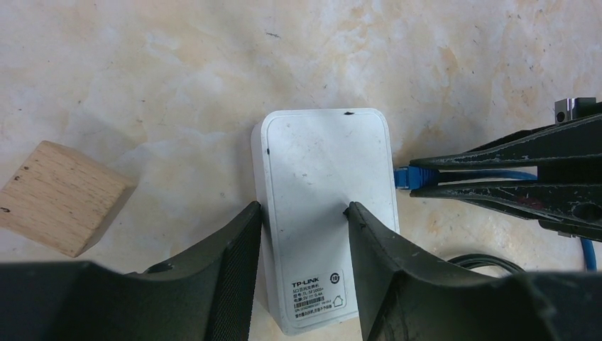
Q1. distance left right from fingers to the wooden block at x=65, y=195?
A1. 8 cm to the left

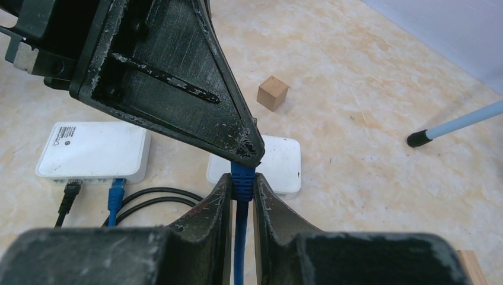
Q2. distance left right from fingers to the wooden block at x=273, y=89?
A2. 3 cm to the right

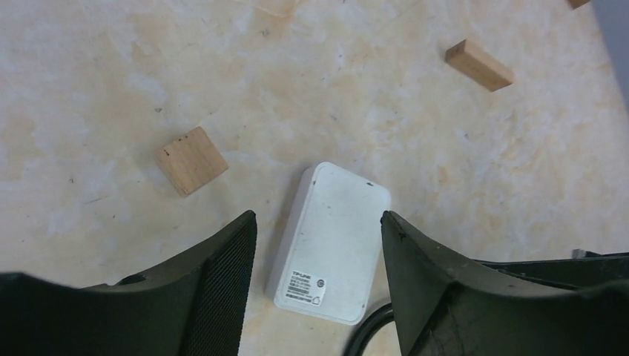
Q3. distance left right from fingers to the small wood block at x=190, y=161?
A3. 7 cm to the left

